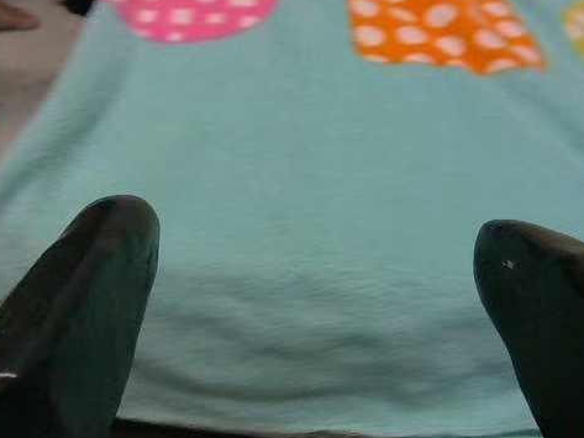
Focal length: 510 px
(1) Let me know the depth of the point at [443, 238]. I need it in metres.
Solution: 0.227
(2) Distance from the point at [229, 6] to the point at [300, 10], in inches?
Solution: 1.8
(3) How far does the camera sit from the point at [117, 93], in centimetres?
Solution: 25.5
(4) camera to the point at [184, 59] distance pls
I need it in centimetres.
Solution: 27.7
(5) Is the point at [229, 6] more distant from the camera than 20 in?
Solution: No
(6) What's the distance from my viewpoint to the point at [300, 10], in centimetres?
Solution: 31.7
